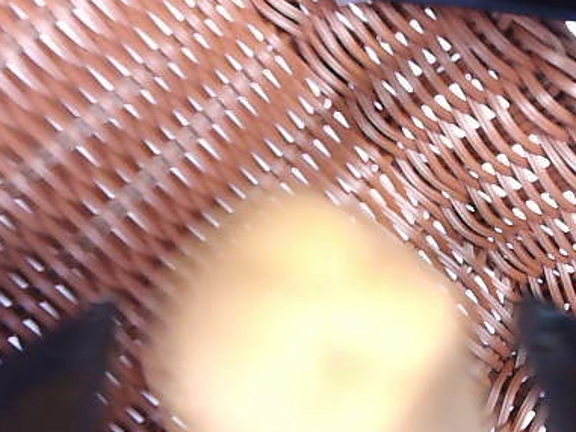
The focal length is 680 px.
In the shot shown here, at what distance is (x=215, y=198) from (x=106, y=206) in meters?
0.029

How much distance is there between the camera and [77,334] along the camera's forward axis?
4.53 inches

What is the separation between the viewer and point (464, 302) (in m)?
0.218

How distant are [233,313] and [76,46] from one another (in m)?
0.083

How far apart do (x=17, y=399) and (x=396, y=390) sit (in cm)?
10.7

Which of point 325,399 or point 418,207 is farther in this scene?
point 418,207

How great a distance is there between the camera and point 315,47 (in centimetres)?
19.7

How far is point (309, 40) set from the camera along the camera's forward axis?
197 mm

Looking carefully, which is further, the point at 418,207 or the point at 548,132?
the point at 418,207

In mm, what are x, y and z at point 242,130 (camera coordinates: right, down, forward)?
(-13, -24, 195)

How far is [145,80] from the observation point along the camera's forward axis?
18.9 centimetres

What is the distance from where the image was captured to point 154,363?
0.618 feet

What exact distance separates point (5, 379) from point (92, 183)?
93 millimetres

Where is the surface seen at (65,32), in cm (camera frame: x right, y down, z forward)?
(-5.9, -4.9, 18.4)

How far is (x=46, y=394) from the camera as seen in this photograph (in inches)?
3.97

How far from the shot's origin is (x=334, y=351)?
0.176 metres

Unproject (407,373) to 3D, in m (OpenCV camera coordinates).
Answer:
(0.031, 0.041, 0.180)

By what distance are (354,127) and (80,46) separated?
0.080 m

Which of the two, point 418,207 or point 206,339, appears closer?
point 206,339

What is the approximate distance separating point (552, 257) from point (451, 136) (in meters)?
0.051

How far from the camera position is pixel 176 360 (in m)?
0.184
